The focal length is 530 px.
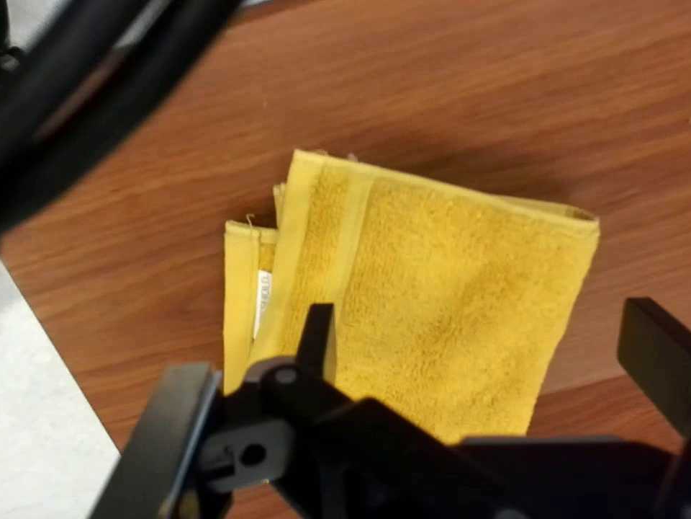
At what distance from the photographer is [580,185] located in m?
0.256

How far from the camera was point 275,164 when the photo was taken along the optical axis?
10.30 inches

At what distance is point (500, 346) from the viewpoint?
25.6cm

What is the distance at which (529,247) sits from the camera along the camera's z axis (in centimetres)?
23.4

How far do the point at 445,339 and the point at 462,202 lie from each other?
7.2 centimetres

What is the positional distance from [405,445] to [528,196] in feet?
0.665

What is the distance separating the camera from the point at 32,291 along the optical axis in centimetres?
29.4

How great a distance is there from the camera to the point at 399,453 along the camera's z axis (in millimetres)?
84

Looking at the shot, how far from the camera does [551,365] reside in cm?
29.6

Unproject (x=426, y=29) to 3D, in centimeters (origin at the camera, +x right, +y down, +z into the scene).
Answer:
(3.7, -10.3, 23.5)

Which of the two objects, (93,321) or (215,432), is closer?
(215,432)

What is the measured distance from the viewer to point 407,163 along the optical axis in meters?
0.257

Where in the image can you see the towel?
(446, 303)

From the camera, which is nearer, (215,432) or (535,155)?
(215,432)

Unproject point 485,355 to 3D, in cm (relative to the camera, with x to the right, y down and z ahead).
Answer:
(7.0, 4.8, 26.0)

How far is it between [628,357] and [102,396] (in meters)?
0.284

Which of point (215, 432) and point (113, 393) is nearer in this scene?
point (215, 432)

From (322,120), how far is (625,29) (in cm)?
14.4
